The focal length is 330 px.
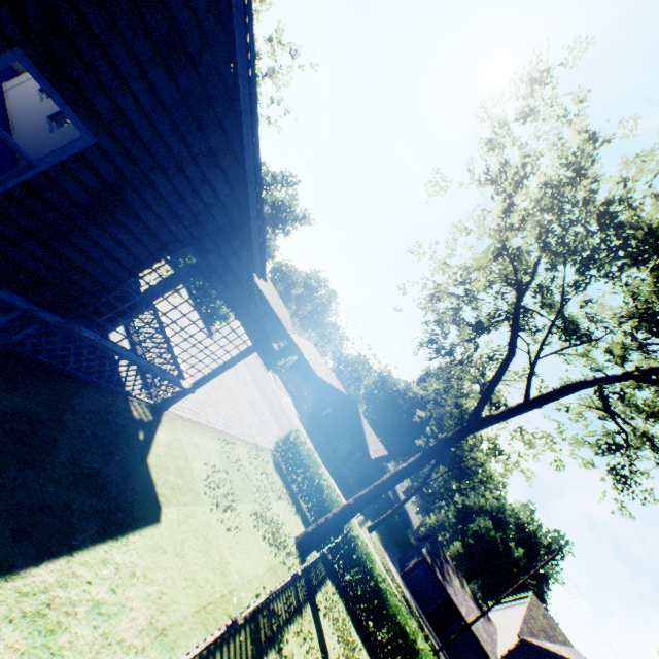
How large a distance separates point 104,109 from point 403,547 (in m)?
66.8

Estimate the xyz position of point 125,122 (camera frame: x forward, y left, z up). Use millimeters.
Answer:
(4301, 2668, 2708)

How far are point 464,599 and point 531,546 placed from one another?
4013 centimetres

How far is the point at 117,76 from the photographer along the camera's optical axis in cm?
395

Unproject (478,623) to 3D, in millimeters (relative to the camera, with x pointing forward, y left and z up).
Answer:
(33969, -15339, -30306)

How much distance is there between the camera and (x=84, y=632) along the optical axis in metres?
4.24

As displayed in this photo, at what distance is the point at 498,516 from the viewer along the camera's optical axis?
6756 centimetres

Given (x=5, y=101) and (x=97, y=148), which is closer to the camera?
(x=97, y=148)

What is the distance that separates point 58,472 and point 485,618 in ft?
156

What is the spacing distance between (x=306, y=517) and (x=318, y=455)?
17983 millimetres

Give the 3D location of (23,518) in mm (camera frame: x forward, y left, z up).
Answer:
(4383, 4075, -2513)

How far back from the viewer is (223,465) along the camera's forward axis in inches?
441

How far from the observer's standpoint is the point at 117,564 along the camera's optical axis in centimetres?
526

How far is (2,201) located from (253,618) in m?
9.35

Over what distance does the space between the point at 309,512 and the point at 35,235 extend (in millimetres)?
16185

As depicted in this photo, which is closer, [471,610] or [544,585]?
[471,610]

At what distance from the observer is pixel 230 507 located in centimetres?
973

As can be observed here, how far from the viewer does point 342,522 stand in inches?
515

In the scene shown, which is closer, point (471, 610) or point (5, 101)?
point (5, 101)

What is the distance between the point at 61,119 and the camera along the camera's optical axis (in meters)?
9.18

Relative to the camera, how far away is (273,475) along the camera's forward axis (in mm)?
15719

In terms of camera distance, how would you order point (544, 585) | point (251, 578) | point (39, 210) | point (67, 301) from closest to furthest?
point (39, 210) → point (67, 301) → point (251, 578) → point (544, 585)

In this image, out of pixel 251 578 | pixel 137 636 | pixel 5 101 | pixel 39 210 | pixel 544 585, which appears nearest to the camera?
pixel 39 210
